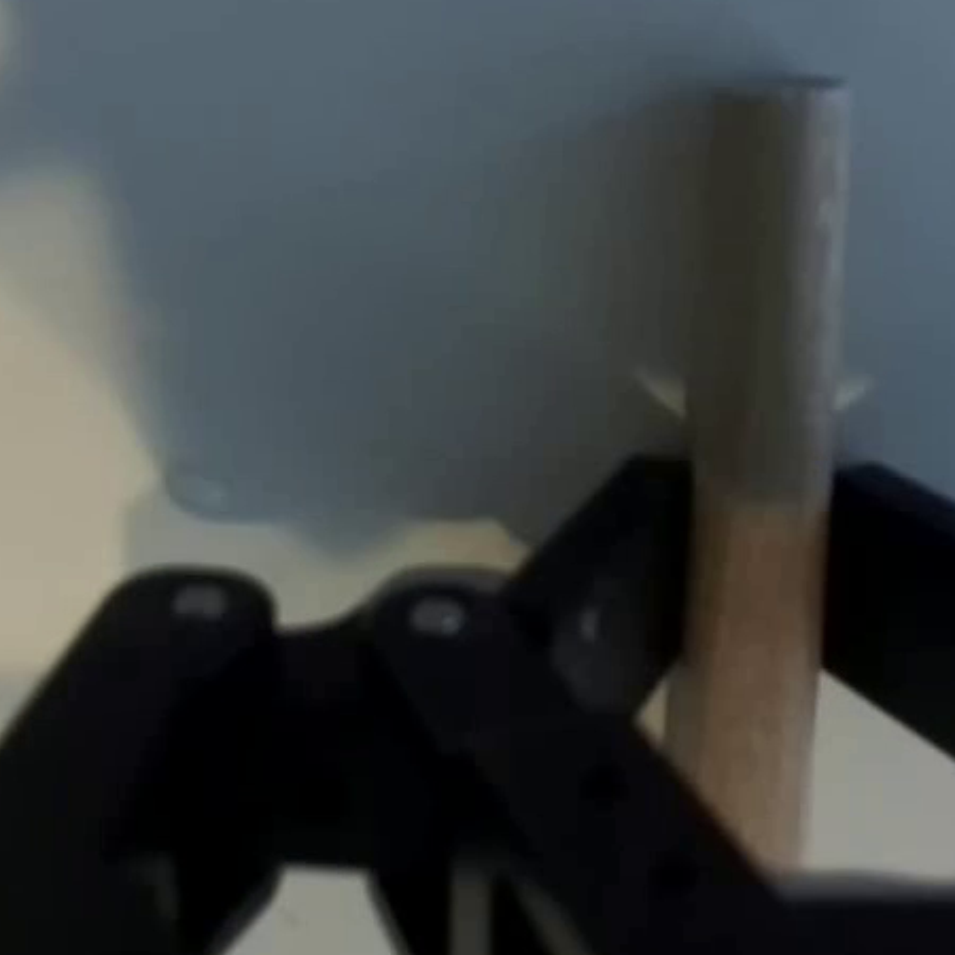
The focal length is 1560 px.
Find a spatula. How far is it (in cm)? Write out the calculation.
Pixel: (765, 359)
Endpoints: (691, 467), (829, 476)
Span in pixels = sqrt((829 - 691)**2 + (476 - 467)**2) = 138 px
True span ~ 1.3 cm
Depth = focal length * true span / span in pixels = 1560 * 1.3 / 138 = 14.7 cm
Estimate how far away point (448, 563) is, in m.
0.162
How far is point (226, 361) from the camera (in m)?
0.157
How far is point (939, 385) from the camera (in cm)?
15.4
